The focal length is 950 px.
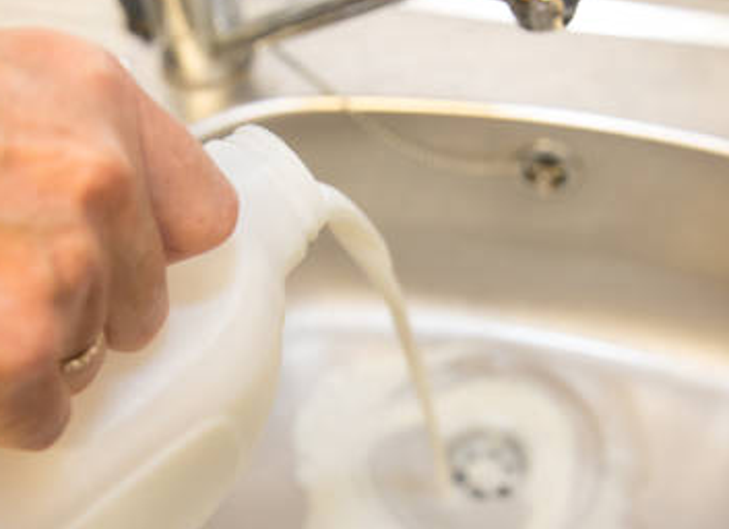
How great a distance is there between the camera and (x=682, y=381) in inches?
26.0

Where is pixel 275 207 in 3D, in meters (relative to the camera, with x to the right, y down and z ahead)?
(-0.04, -0.02, 0.39)

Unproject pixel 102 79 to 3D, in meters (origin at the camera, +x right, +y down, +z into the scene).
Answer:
(-0.08, -0.06, 0.29)

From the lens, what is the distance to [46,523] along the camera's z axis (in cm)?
34

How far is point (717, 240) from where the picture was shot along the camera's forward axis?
63 centimetres

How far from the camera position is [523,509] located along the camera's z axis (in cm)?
62

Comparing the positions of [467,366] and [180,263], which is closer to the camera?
[180,263]

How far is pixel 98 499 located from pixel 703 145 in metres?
0.41

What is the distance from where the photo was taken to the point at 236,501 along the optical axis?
63 centimetres

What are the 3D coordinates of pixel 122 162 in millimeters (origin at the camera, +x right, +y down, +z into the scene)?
(-68, -29, 272)

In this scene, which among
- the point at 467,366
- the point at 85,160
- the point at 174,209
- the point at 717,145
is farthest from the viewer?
the point at 467,366

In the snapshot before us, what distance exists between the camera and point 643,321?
678 mm

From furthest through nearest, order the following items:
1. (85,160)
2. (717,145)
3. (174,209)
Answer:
(717,145) → (174,209) → (85,160)

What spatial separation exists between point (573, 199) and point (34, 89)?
0.43 metres

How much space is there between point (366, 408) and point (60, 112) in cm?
43

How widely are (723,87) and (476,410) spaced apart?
0.27 m

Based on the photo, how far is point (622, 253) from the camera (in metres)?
0.66

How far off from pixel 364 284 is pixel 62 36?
43cm

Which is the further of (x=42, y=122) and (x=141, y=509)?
(x=141, y=509)

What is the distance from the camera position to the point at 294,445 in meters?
0.65

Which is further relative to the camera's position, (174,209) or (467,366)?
(467,366)

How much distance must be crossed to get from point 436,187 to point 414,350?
0.47ft

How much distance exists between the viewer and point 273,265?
0.38 m
